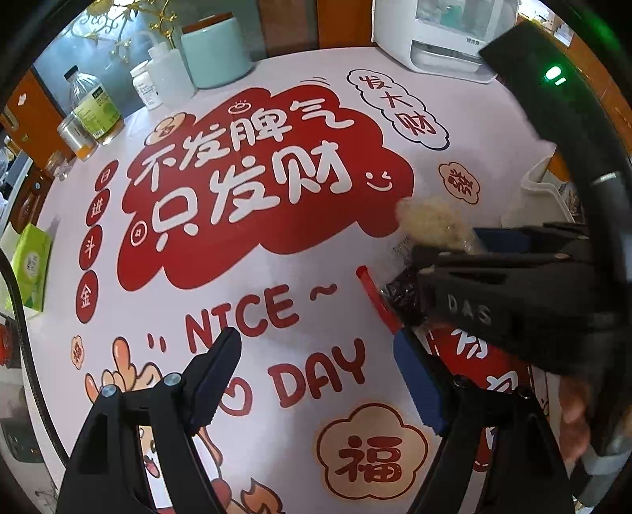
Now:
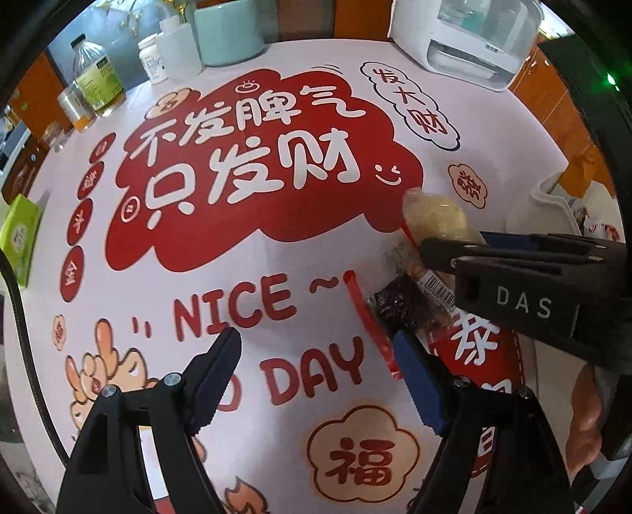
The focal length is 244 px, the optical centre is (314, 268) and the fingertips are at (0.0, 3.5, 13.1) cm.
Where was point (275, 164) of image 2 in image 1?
[270, 181]
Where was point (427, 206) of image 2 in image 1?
[418, 210]
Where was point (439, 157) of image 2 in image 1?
[429, 158]
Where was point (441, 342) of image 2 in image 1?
[441, 339]
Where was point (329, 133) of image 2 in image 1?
[320, 146]
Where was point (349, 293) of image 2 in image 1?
[347, 299]
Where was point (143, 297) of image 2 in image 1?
[155, 314]
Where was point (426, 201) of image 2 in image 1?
[417, 204]
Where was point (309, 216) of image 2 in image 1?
[305, 229]
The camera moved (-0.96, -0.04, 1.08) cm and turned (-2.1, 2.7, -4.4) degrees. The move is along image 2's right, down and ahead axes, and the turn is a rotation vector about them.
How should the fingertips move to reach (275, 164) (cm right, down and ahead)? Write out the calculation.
Match in image 1: (270, 181)
Lens distortion: too large to triangulate
Estimated depth ~ 20.1 cm
Right of the camera ~ -3.5 cm
Down from the camera ~ -9.2 cm
Offset = (right, down, depth) - fingertips = (-3.5, -9.2, 20.1) - (0.0, 3.5, 13.1) = (-3.5, -12.7, 7.0) cm
Would the fingertips close on that exact spot? no
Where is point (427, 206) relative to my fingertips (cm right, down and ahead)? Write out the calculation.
Match in image 1: (418, 210)
Lens distortion: too large to triangulate
Estimated depth ~ 13.3 cm
Right of the camera ~ 6.9 cm
Down from the camera ~ -3.7 cm
Offset = (right, down, depth) - fingertips = (6.9, -3.7, 13.3) - (0.0, 3.5, 13.1) = (6.9, -7.2, 0.2) cm
Would the fingertips close on that exact spot? no
